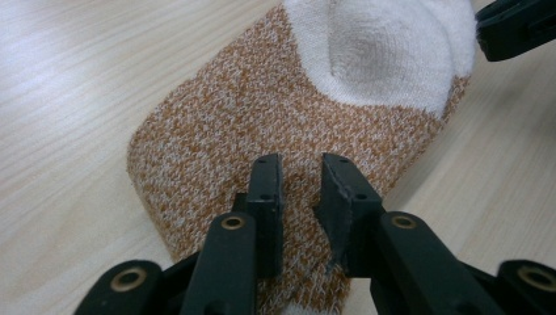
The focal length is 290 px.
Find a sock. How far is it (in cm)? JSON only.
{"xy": [338, 80], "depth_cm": 13.8}
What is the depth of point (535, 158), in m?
0.185
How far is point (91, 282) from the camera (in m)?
0.130
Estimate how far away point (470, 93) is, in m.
0.213
